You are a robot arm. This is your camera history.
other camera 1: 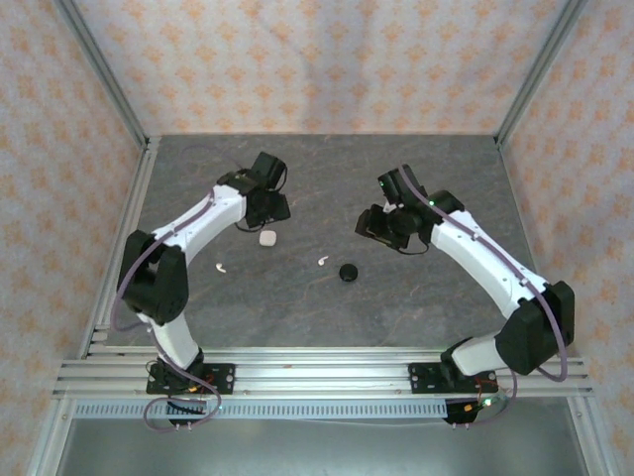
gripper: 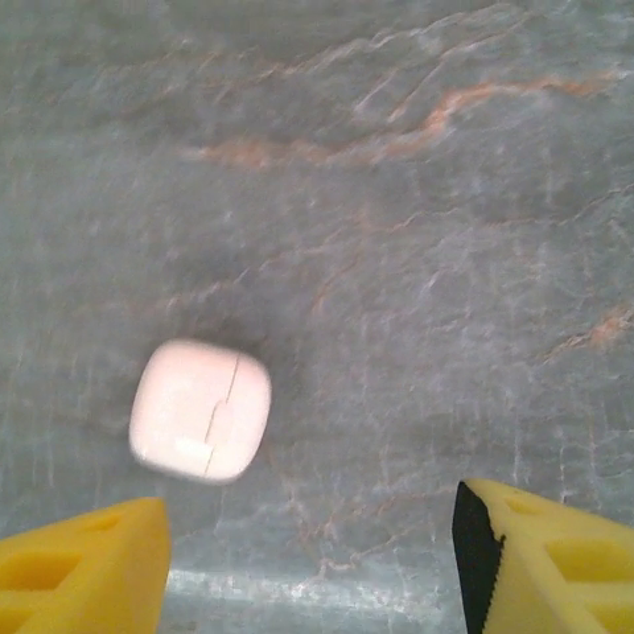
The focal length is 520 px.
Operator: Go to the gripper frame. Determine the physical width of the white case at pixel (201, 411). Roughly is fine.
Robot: Around 4 centimetres
